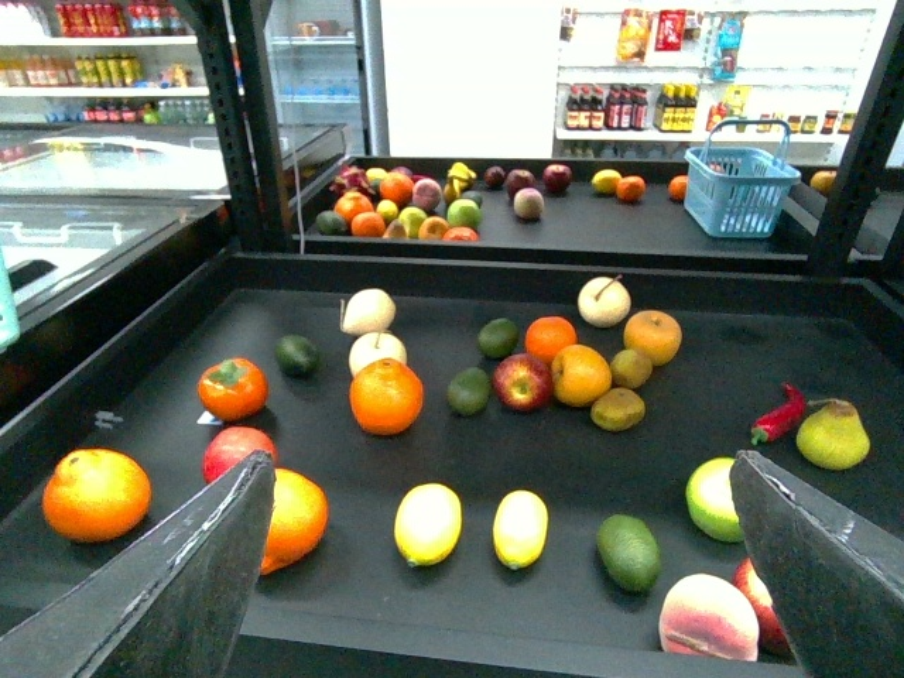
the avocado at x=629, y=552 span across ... 2 inches
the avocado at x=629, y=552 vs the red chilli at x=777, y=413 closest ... the avocado
